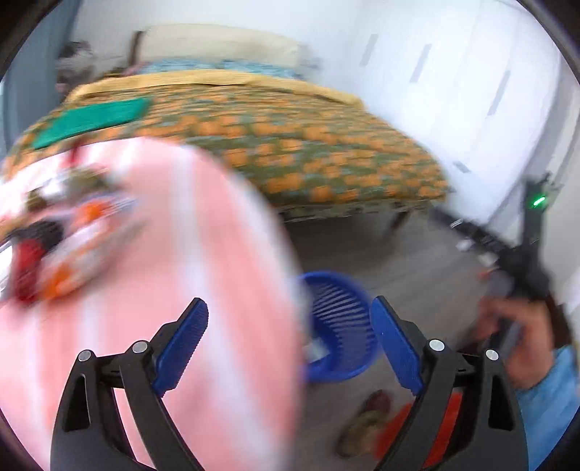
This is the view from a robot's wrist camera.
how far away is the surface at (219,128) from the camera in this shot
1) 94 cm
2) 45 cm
2) 45 cm
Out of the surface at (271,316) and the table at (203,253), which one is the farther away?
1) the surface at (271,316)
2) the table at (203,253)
2) the table at (203,253)
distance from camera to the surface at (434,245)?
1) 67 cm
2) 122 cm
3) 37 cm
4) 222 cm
2) 122 cm
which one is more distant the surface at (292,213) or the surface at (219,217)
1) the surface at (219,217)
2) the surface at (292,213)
2) the surface at (292,213)
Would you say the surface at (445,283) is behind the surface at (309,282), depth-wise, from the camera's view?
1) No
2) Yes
2) Yes
